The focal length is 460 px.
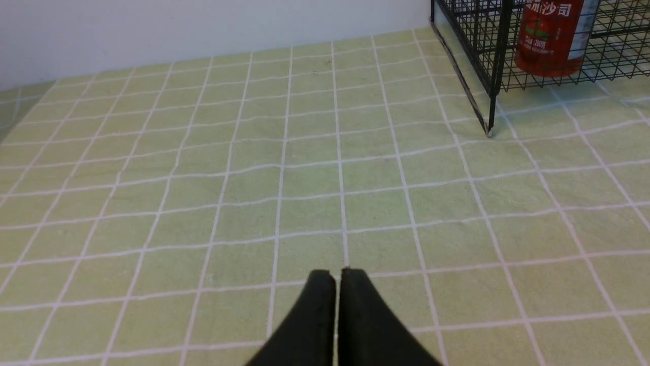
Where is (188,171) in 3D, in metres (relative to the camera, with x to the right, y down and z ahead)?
(-0.118, -0.015, 0.390)

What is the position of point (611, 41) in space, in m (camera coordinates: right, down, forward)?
(0.290, -0.150, 0.468)

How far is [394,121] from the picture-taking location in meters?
0.41

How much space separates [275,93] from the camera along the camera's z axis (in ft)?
1.55

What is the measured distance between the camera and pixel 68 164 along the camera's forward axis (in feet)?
1.38

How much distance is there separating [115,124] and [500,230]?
37.9 cm

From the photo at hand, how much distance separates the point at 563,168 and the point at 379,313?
299 millimetres

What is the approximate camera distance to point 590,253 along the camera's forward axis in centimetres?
28.0

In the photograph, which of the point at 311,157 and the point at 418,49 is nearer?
the point at 311,157

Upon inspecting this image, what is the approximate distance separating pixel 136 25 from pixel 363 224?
1.262 feet

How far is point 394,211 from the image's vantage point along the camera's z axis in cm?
32.6

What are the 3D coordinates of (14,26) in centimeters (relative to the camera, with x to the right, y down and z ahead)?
(-35.3, -18.3, 51.7)

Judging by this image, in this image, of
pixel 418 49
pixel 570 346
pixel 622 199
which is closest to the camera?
pixel 570 346

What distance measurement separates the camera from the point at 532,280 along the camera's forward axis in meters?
0.27

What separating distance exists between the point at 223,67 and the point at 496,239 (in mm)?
375

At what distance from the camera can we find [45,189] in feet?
1.30

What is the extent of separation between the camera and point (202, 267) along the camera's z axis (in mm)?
309

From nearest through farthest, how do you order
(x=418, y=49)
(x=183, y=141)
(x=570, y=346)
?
1. (x=570, y=346)
2. (x=183, y=141)
3. (x=418, y=49)

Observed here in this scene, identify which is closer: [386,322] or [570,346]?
[386,322]

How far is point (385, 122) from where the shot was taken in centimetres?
41.1

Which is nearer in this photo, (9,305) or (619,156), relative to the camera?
(9,305)

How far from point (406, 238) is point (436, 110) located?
6.17 inches
